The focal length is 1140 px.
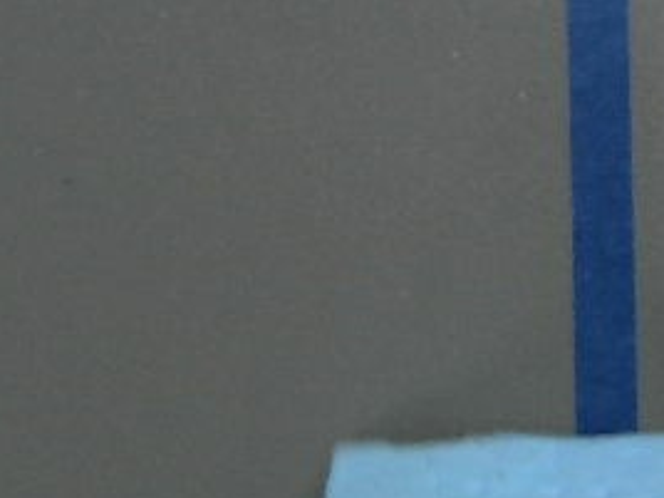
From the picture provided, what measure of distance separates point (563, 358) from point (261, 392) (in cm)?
4.7

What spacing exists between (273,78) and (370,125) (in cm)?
1.7

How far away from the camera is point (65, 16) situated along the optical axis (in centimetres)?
18.2

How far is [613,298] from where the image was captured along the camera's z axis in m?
0.178

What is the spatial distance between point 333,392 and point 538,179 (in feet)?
0.151

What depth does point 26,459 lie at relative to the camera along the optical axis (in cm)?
18.7

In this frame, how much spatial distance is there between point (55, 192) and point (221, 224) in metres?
0.026

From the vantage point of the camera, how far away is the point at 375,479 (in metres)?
0.166

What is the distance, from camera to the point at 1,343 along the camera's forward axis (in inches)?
7.31

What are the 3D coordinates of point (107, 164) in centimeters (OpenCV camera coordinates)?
(-3.5, -1.3, 18.3)

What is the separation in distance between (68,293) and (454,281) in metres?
0.060

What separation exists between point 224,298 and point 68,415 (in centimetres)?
3.0

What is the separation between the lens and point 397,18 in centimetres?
17.8

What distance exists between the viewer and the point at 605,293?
0.178 metres

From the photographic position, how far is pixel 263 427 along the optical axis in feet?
0.603

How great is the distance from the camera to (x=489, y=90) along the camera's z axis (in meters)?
0.177

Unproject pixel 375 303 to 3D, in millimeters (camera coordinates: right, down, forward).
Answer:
(7, 8, 181)

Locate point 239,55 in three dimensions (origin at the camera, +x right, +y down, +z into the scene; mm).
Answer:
(-15, -30, 180)
